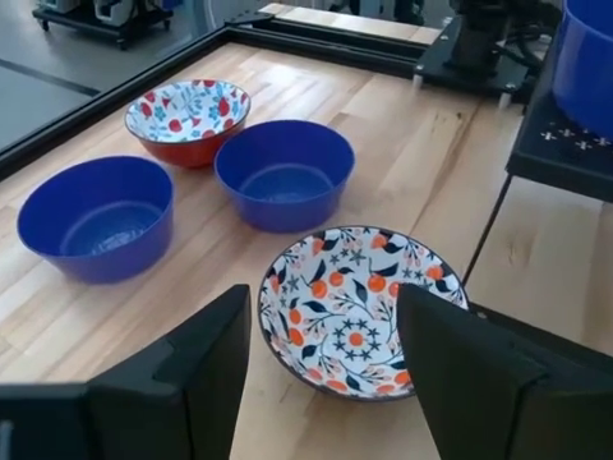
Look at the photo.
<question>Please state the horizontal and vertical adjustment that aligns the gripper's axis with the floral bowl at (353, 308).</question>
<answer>right 3.3 centimeters, then down 9.1 centimeters</answer>
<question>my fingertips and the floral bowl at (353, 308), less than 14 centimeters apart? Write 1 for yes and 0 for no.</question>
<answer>0</answer>
